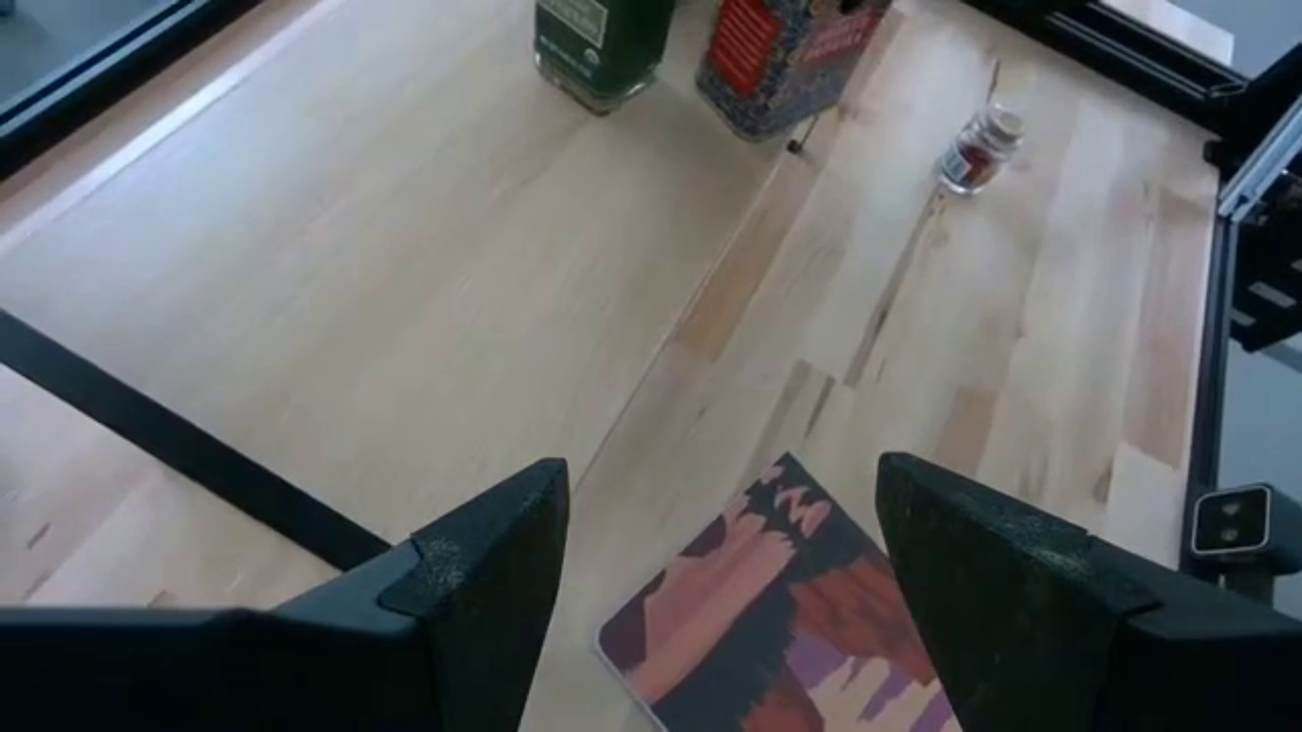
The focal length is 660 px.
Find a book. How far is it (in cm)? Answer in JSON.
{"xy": [761, 641], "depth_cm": 33.8}
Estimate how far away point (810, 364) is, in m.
0.423
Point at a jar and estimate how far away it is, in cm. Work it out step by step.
Location: (983, 149)
Endpoints: (960, 132), (1002, 167)
Size in pixels = sqrt((1002 - 960)^2 + (167 - 132)^2) = 55 px
Real size: about 4.1 cm
Distance from the camera = focal length * real size / size in pixels = 660 * 4.1 / 55 = 49.2 cm
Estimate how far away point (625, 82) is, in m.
0.276
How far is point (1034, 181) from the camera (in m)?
0.542
